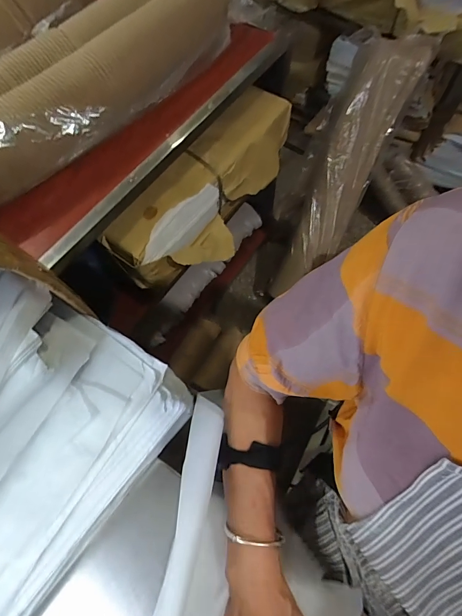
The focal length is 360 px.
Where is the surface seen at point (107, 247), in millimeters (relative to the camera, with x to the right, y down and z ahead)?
(-232, -114, 683)

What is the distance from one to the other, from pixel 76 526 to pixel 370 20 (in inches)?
66.42

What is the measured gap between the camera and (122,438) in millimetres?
394

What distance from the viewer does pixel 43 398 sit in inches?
14.54

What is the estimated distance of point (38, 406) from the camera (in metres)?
0.37

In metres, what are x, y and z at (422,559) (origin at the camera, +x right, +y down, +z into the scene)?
(0.130, 0.170, 0.246)

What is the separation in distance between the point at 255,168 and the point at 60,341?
2.004 ft

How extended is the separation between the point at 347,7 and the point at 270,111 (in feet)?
2.62

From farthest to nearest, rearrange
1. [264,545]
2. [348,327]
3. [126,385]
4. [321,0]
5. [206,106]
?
[321,0] → [206,106] → [126,385] → [264,545] → [348,327]

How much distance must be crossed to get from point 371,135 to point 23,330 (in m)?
1.07

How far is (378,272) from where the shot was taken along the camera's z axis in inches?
9.44

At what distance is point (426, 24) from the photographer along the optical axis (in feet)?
3.63

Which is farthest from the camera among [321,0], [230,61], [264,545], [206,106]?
[321,0]

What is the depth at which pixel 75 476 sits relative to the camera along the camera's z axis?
0.38 meters

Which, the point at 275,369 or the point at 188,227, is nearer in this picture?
the point at 275,369

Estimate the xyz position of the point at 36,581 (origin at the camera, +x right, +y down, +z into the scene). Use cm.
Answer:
(-19.1, 26.8, 35.6)

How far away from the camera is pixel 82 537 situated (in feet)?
1.23

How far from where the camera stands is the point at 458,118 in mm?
1266

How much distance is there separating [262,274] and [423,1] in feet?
3.11

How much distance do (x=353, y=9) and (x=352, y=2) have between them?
2.9cm

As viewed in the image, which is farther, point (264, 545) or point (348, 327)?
point (264, 545)

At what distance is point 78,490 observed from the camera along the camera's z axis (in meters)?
0.37

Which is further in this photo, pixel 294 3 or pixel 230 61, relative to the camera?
pixel 294 3
